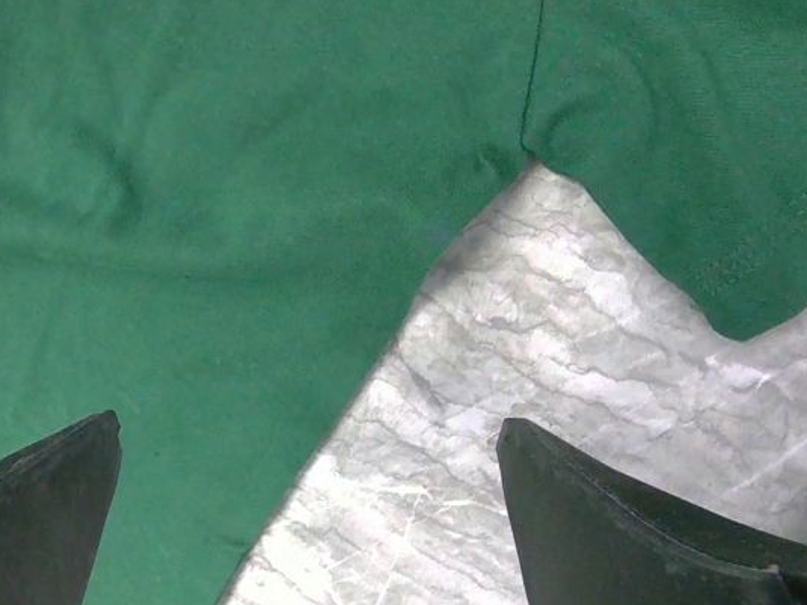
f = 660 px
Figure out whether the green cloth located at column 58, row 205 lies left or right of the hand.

left

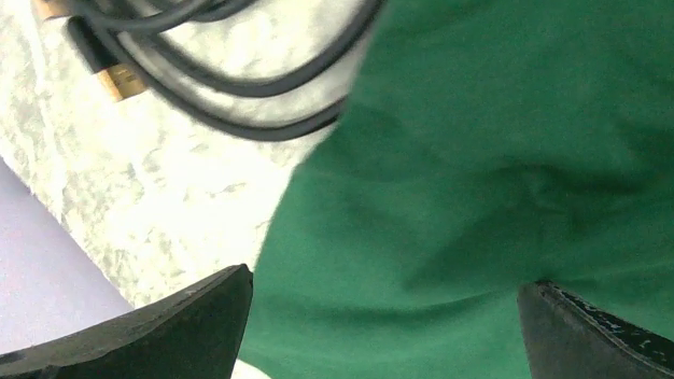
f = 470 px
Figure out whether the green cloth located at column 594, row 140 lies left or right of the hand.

right

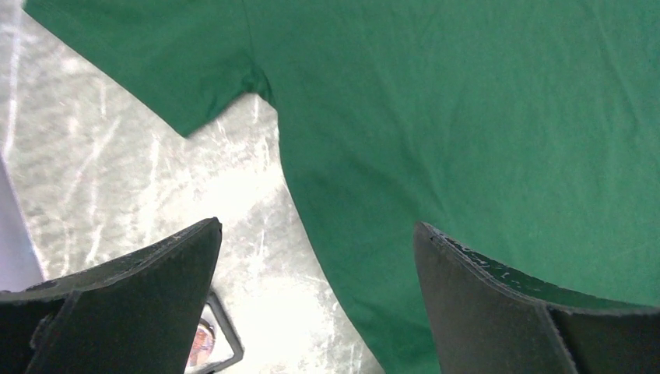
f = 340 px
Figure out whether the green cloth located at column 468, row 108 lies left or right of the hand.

right

